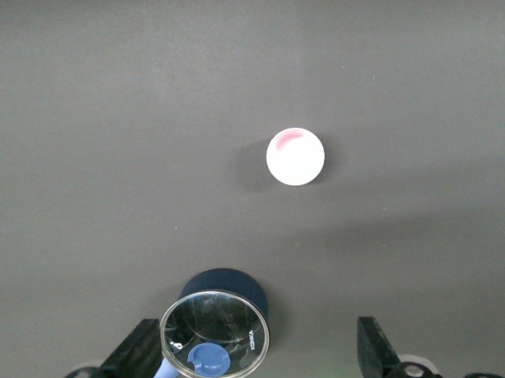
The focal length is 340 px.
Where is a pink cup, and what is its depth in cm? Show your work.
Position in the image: (295, 156)
Edges: (265, 156), (325, 156)
Span in the image = 325 - 265 = 60 px
Real span: about 7.8 cm
Distance from the camera = focal length * real span / span in the image = 340 * 7.8 / 60 = 44.2 cm
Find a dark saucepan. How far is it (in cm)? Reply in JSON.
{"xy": [218, 334], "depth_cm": 52.8}
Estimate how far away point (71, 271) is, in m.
0.576
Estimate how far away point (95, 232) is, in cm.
55.5
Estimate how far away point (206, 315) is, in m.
0.523
